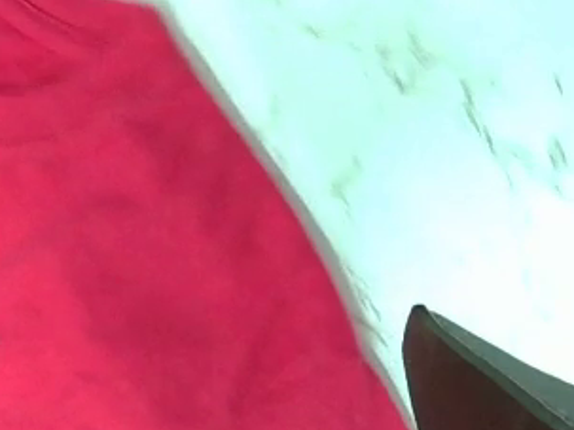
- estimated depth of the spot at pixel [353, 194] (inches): 9.8
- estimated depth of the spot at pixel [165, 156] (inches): 10.1
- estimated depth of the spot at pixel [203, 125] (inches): 10.0
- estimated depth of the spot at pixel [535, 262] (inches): 9.4
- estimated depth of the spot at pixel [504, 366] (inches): 4.5
